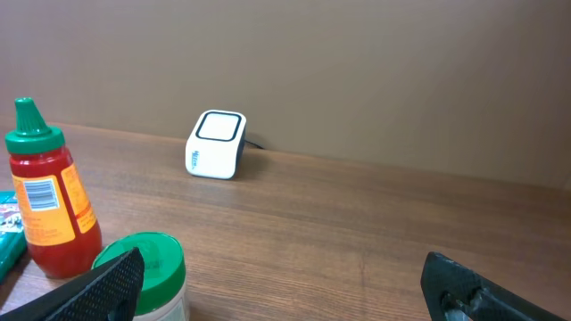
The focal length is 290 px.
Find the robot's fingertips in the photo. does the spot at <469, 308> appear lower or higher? lower
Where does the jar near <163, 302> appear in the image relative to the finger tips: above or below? below
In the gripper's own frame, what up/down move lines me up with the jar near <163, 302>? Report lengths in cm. 10.6cm down
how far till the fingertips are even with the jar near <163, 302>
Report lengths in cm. roughly 7.1cm
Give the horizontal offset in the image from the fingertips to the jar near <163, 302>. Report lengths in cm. 8.5cm left
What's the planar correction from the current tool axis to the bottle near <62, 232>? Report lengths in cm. 21.0cm left / 10.5cm down
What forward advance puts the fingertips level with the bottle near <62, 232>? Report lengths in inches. roughly 5.7in
